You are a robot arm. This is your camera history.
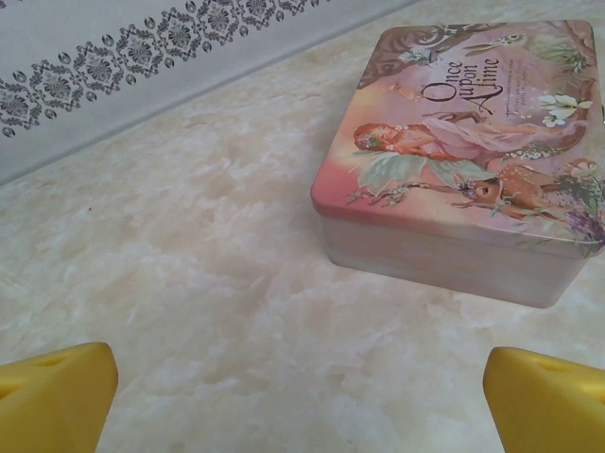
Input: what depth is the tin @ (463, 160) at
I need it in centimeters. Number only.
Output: 25.0
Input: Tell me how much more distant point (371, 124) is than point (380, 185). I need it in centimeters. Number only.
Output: 4.1
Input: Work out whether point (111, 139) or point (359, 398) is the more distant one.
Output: point (111, 139)
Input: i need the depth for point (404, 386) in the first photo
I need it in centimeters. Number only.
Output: 25.1
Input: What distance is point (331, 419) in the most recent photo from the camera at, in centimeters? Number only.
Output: 24.8
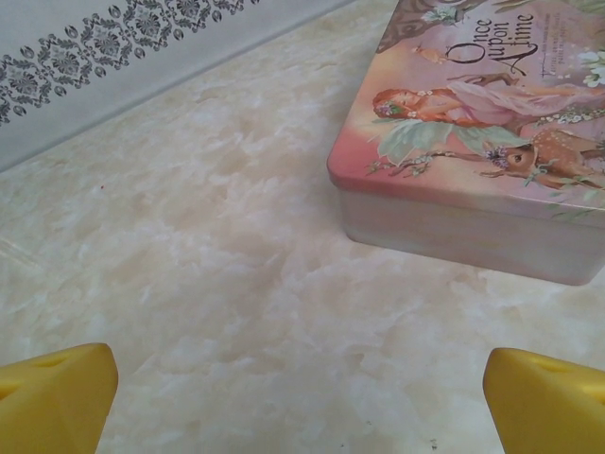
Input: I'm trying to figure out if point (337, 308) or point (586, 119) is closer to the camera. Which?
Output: point (586, 119)
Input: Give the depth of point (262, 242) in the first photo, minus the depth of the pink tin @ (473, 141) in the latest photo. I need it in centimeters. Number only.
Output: 12.6
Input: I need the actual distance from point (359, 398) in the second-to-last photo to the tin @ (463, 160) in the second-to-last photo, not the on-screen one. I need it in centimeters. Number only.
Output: 17.7
